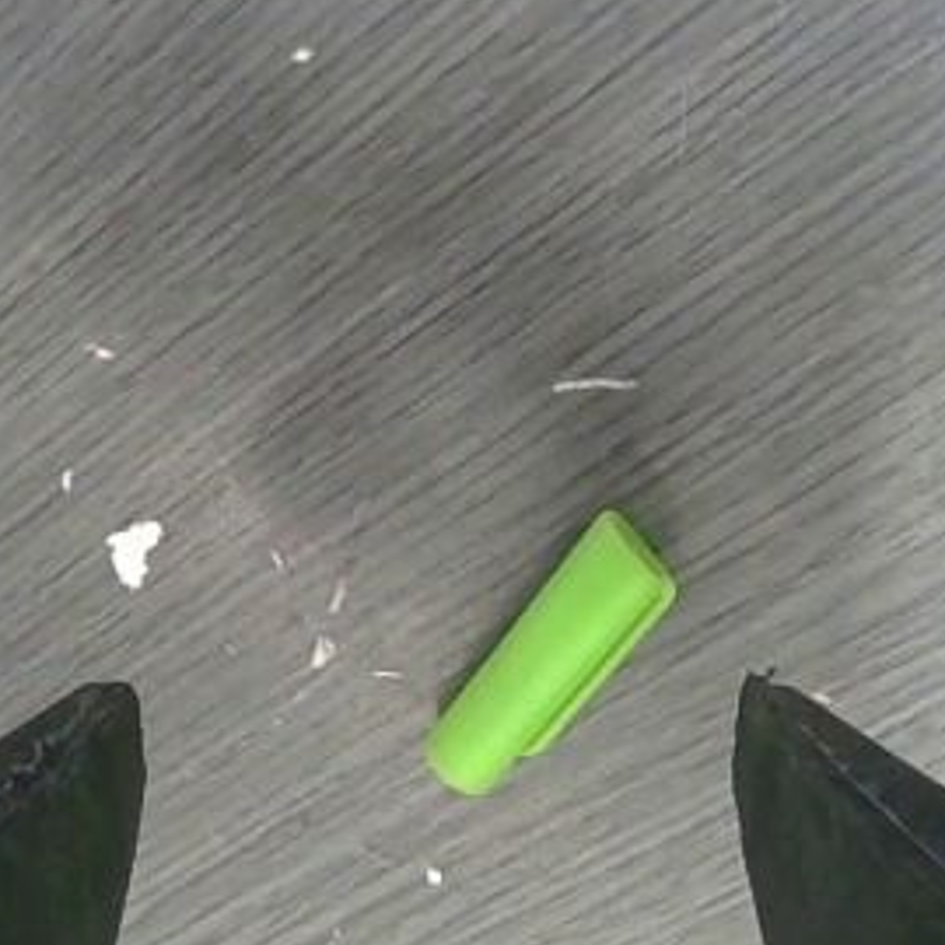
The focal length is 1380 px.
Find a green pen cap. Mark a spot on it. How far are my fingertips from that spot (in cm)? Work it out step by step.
Where the fingertips would meet: pixel (426, 713), depth ≈ 14.9 cm
Green pen cap: pixel (610, 593), depth ≈ 16.7 cm
Ahead = object depth - fingertip depth = 16.7 - 14.9 = 1.8 cm
Right of the fingertips ≈ 2.2 cm
Down from the fingertips ≈ -1.2 cm
Distance = √(ahead² + right² + down²) = √(1.8² + 2.2² + (-1.2)²) = 3.1 cm
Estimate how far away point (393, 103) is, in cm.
15.5
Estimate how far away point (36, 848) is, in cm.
11.3
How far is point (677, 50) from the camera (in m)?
0.149
